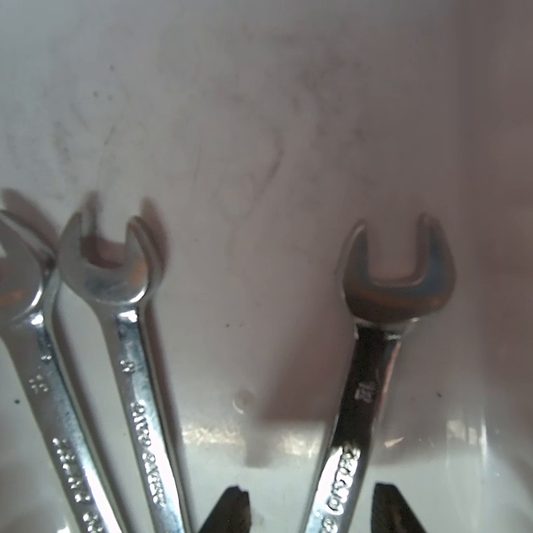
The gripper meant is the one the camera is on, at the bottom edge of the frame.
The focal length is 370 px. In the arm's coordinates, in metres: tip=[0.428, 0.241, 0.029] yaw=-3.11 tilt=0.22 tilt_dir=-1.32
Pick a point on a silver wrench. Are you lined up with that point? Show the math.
Silver wrench: pixel (115, 291)
Where the gripper would land: (310, 471)
Error right in the image ≈ -0.050 m
Error up in the image ≈ 0.051 m
Image right, in the arm's axes = (cos(yaw), sin(yaw)) = (cos(-3.11), sin(-3.11)) = (-1.000, -0.032)
Image up, in the arm's axes = (-sin(yaw), cos(yaw)) = (0.032, -1.000)
Move = error right × image right + error up × image up = -0.050 × (-1.000, -0.032) + 0.051 × (0.032, -1.000) = (0.052, -0.049) m
Target = tip + move = (0.428, 0.241) + (0.052, -0.049) = (0.480, 0.192) m
Distance to move = √(0.052² + (-0.049)²) = 0.071 m
Lined up (within 0.02 m)? 0.071 ≥ 0.02, so no
